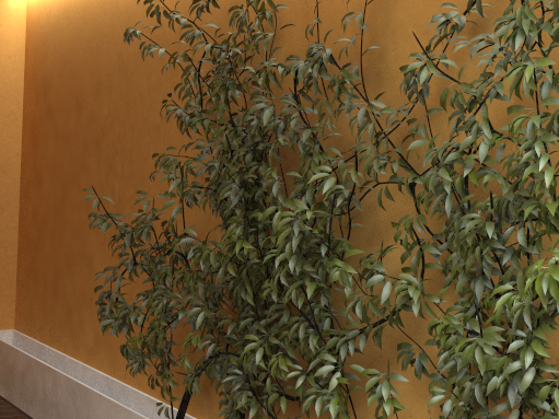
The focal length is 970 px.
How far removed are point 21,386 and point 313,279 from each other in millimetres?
3617

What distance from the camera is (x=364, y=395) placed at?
3.81m

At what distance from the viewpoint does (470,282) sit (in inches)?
122

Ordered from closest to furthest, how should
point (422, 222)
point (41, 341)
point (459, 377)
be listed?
point (459, 377), point (422, 222), point (41, 341)

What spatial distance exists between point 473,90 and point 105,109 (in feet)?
11.0

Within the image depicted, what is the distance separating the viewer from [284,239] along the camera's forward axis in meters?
3.61

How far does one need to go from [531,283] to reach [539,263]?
15cm

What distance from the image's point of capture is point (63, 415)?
5.74 meters

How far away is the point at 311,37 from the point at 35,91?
11.3 ft

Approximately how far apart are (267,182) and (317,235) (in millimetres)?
269

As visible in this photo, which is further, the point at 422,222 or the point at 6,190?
the point at 6,190

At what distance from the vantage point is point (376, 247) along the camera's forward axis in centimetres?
378

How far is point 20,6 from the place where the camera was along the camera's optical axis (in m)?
7.19

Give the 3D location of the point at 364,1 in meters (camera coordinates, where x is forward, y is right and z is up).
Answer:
(3.88, 0.33, 0.82)

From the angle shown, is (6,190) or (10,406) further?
(6,190)

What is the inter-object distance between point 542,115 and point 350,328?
4.43 feet

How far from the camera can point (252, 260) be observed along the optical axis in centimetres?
367

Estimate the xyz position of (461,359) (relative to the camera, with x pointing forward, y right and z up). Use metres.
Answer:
(3.00, 0.54, -0.45)

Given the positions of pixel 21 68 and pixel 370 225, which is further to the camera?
pixel 21 68

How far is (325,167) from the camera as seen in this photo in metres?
3.42

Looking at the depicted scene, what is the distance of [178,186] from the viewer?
400cm

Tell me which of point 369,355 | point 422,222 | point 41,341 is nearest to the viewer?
point 422,222

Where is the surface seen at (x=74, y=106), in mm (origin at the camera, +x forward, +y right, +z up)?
(6363, -1360, 686)
